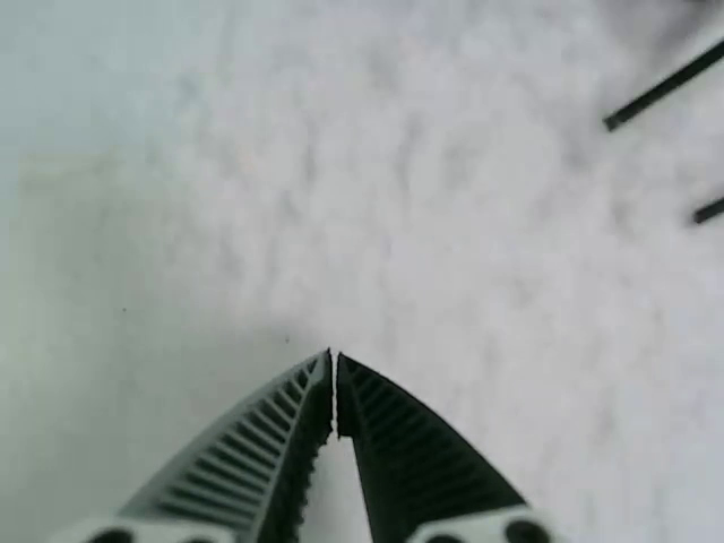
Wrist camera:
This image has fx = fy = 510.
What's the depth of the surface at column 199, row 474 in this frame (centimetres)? Approximately 8.8 centimetres.
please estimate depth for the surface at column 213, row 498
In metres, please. Close to 0.084 metres.
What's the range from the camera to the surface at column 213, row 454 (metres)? 0.095 metres from the camera.
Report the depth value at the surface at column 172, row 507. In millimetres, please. About 82 millimetres.
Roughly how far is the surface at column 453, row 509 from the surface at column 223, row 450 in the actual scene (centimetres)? That's roughly 4.2 centimetres.
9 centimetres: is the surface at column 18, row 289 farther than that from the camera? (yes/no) Yes
